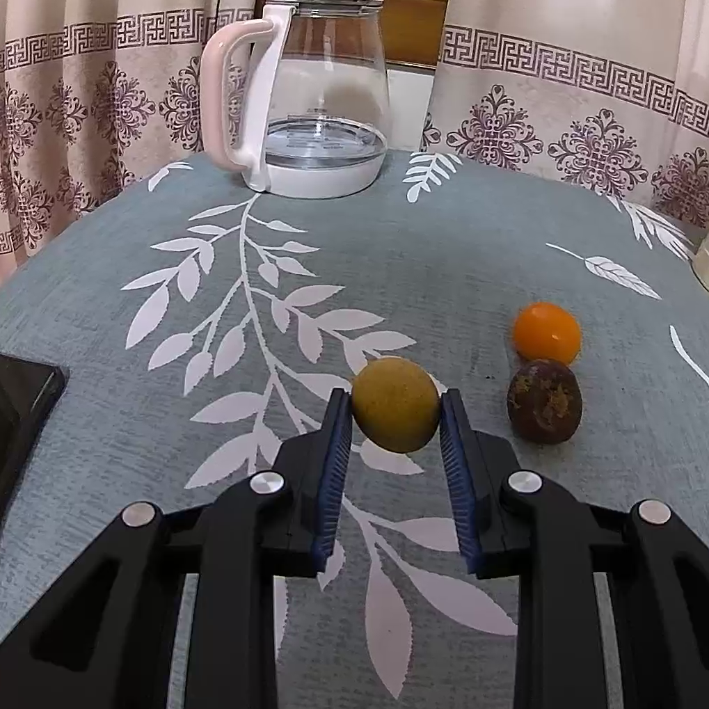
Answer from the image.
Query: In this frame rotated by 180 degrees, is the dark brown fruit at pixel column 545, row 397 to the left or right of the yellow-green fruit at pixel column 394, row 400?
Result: Left.
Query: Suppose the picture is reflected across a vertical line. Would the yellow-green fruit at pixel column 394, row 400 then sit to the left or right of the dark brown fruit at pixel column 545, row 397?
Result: Right.
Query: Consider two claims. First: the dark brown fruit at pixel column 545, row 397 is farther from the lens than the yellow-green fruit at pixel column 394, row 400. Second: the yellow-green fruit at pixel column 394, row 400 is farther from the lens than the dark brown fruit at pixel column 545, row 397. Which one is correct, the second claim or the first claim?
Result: The first claim.
